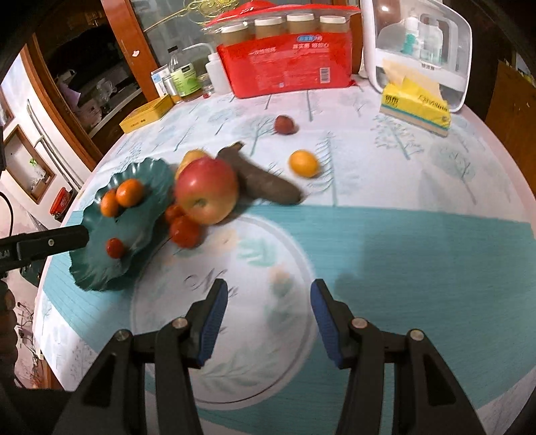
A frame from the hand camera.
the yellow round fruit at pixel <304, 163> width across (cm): 3.6
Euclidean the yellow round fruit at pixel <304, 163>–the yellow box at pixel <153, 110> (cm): 53.0
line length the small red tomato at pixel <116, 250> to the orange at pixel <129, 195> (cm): 8.4
